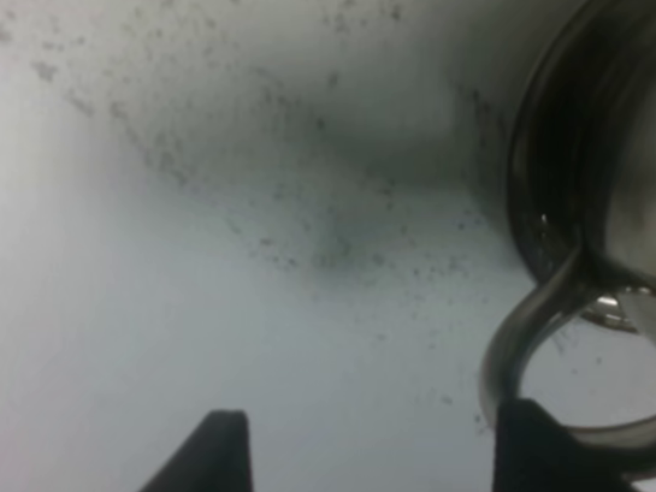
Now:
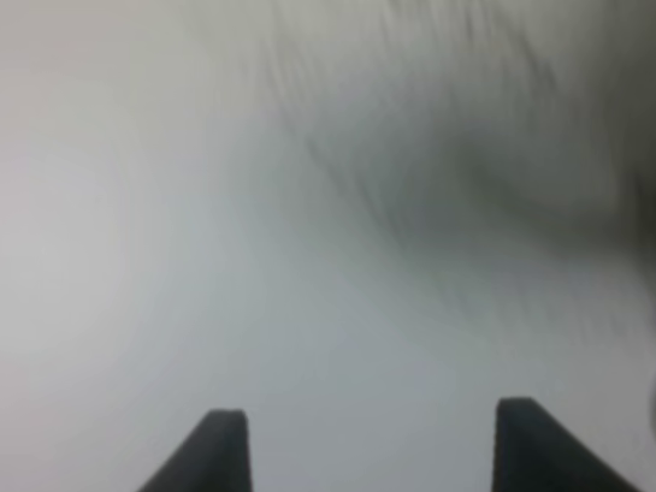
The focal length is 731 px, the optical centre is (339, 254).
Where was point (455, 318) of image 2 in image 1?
[268, 275]
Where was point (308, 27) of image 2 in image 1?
out of view
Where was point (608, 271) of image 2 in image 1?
[445, 208]
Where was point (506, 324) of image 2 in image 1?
[329, 277]
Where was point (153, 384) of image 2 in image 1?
out of view
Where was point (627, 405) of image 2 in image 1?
[472, 354]
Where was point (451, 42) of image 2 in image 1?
out of view
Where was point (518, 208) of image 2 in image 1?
[333, 140]
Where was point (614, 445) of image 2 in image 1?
[459, 396]
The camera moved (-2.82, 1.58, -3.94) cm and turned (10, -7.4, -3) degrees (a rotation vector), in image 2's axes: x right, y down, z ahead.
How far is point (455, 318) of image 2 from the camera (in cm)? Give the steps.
Match in image 1: (268, 275)
Lens distortion: small
Corrected for the turn = (268, 275) rotated by (-10, 7.4, 3) degrees = (358, 403)
Disparity in x = 358 − 455 = -97 px
Pixels from centre = 358 − 339 = 19 px
Depth = (focal length × move right − pixels from centre × move ahead) / disparity = (731 × (-2.82) − 19 × (-3.94)) / (-97) = (-2061.42 − (-74.86)) / (-97) = -1986.56 / (-97) = 20.5 cm
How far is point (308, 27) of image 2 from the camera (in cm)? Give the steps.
Match in image 1: out of view, so can't triangulate
Depth ≈ 18.3 cm
